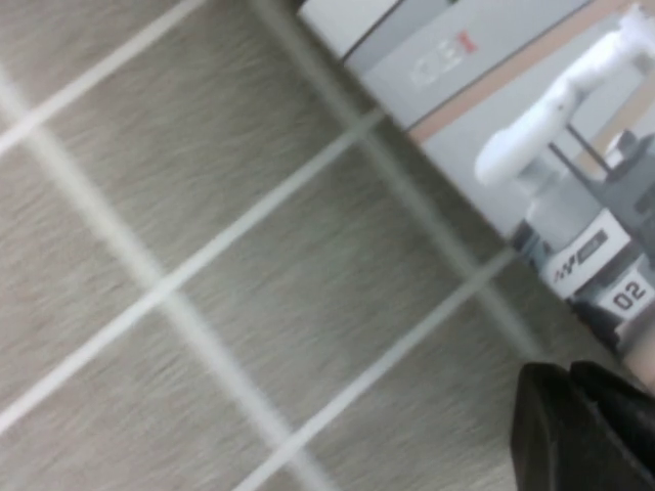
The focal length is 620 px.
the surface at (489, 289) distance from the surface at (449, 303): 0.009 m.
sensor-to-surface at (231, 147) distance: 0.122 m.
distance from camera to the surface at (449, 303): 0.128 m.
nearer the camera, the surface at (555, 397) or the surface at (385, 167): The surface at (555, 397).
